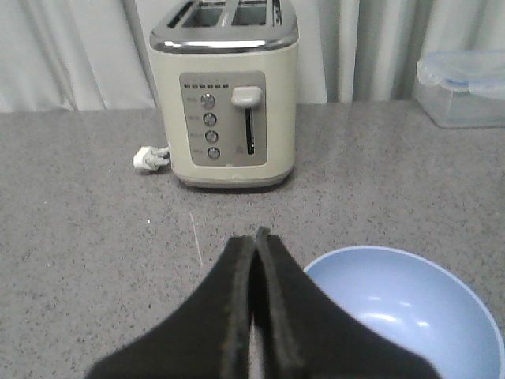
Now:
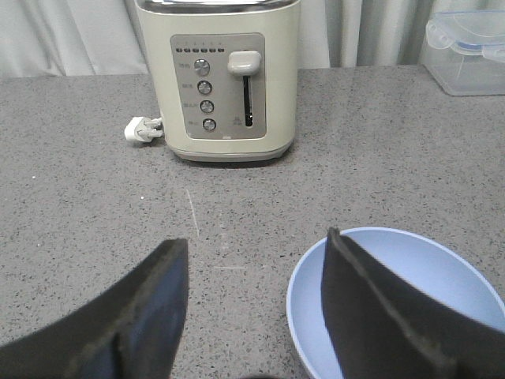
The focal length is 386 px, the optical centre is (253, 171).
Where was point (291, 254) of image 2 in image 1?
hidden
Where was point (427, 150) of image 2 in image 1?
[420, 178]
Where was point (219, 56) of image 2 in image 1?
[224, 91]
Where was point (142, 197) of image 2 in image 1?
[148, 220]
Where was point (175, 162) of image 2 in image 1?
[180, 188]
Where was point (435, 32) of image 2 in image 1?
[425, 71]
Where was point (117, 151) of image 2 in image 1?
[125, 178]
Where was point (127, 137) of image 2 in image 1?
[135, 165]
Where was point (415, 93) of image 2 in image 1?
[408, 126]
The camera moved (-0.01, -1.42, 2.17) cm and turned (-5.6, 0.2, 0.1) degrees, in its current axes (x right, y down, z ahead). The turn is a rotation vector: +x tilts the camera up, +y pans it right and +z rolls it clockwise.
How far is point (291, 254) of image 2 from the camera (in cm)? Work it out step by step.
In image 1: hidden, so can't triangulate
Depth ≈ 34.2 cm
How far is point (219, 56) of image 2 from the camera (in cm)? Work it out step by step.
In image 1: (224, 91)
Lens distortion: small
Corrected for the turn = (224, 91) rotated by (5.6, -0.2, -0.1) degrees = (222, 51)
Parallax in y = 51 - 56 = -5 px, too small to triangulate
Depth ≈ 34.4 cm
